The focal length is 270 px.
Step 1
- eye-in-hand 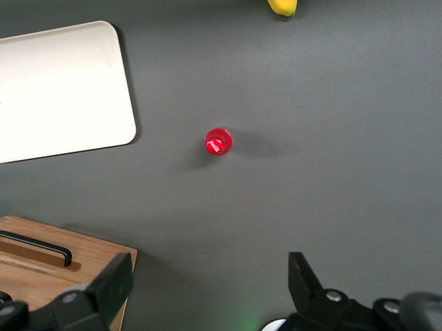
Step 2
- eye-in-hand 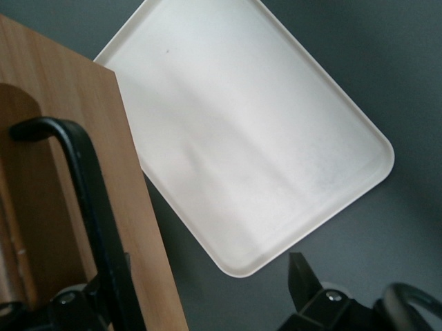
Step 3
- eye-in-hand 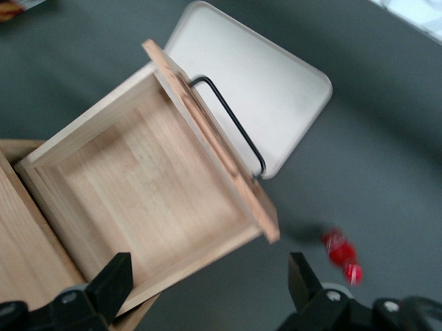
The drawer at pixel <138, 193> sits 422mm from the camera.
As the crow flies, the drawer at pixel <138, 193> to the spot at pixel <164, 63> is 208mm.
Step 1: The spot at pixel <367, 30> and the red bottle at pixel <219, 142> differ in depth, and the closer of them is the red bottle at pixel <219, 142>.
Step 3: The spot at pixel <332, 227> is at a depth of 612mm.
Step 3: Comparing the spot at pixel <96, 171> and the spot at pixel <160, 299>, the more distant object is the spot at pixel <160, 299>.
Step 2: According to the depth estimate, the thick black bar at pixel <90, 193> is 107mm from the camera.
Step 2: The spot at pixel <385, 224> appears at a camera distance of 313mm.
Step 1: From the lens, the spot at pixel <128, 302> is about 685mm away.
